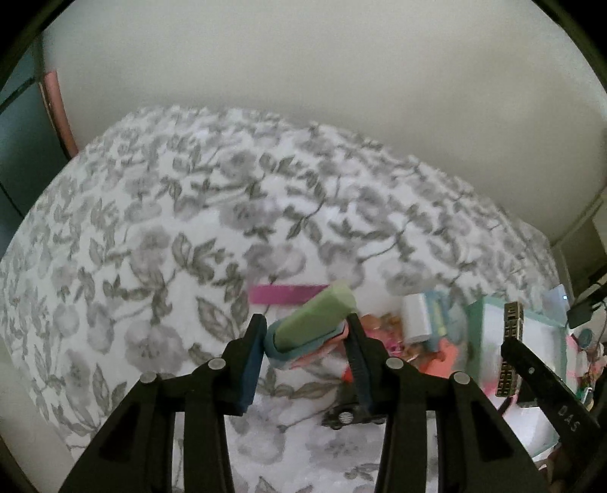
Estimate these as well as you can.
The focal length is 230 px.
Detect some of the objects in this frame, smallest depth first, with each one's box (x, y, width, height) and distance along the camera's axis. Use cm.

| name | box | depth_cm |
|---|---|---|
| orange toy piece | [419, 338, 40, 40] | 18.8 |
| pink rectangular block | [248, 285, 80, 20] | 22.4 |

